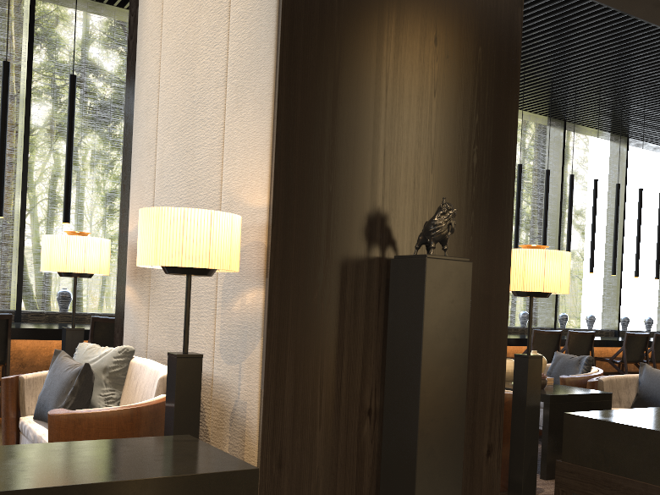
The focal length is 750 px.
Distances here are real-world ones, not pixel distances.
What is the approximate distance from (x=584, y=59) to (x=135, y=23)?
18.7ft

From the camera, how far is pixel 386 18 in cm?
319

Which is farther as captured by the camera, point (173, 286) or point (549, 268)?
point (173, 286)

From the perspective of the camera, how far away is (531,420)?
12.0 ft

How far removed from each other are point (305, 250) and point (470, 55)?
1231 millimetres

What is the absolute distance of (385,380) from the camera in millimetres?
3056

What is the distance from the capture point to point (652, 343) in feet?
30.6

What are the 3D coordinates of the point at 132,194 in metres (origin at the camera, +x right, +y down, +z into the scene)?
(-1.18, -0.31, 4.59)

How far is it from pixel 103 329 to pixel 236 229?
135 inches

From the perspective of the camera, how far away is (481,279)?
341 cm

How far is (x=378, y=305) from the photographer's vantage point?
3119 mm

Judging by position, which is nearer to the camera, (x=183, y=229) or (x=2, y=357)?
(x=183, y=229)

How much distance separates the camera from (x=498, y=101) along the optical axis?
3.50 metres

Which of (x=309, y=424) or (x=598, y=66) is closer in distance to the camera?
(x=309, y=424)

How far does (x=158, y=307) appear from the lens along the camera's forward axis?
4037 mm

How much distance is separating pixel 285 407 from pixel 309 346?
26cm

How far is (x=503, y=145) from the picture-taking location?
11.5 ft

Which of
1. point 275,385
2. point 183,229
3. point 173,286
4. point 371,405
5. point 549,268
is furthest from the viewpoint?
point 173,286

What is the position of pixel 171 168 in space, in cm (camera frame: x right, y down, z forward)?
(-83, -41, 400)

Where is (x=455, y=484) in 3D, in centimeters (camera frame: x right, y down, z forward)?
(50, 95, 293)

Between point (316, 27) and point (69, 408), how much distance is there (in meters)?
2.04

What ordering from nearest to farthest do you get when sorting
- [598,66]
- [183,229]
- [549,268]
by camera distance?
[183,229] < [549,268] < [598,66]

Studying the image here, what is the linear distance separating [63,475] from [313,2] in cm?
198
